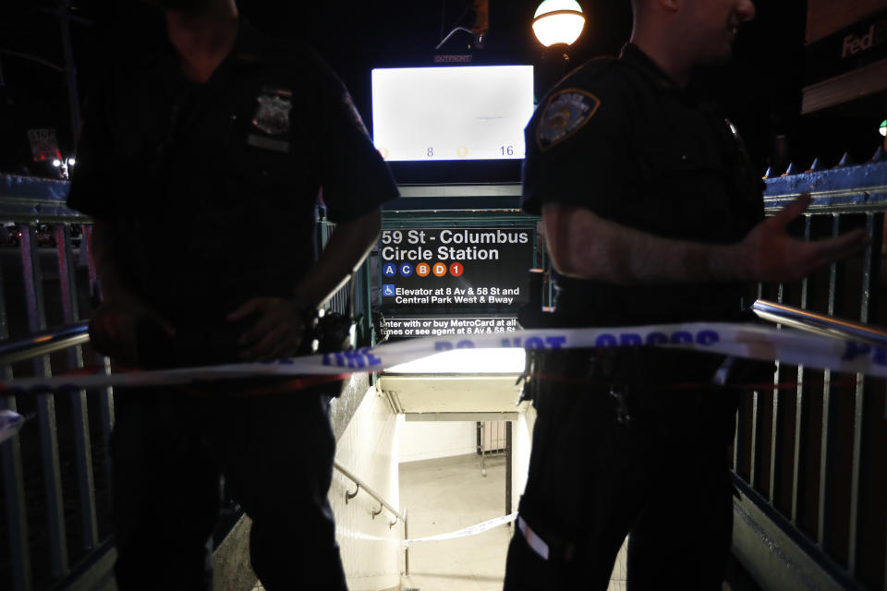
Q: How far does the camera sit from the illuminated digital display screen @ 452,112, in m? Digits only.
A: 4.27
Q: Depth-wise, the point at 216,28 or the point at 394,30: which comes first?
A: point at 216,28
Q: am i right that the point at 406,21 is further from camera than the point at 253,86
A: yes
Q: Length of the straight line joining the point at 253,86 and the illuminated digital display screen @ 452,112, in m? Digits only.
A: 3.21
